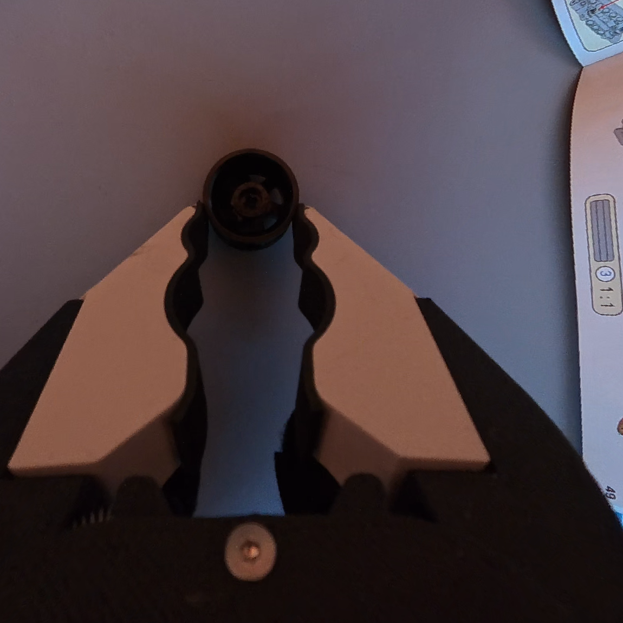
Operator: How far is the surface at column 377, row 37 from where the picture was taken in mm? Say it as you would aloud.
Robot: one hundred sixty-eight millimetres
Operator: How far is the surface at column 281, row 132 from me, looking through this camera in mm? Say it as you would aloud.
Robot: one hundred fifty-six millimetres
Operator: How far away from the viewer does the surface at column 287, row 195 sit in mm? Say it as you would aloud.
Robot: one hundred thirty-eight millimetres
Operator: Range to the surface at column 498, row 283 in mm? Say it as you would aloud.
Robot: one hundred eighty-eight millimetres
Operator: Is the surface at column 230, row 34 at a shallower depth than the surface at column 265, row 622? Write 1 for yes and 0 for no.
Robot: 0
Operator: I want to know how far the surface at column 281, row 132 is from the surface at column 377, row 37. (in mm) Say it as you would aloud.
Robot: sixty millimetres
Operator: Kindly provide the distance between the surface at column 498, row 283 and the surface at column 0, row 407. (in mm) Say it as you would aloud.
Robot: one hundred seventy-five millimetres
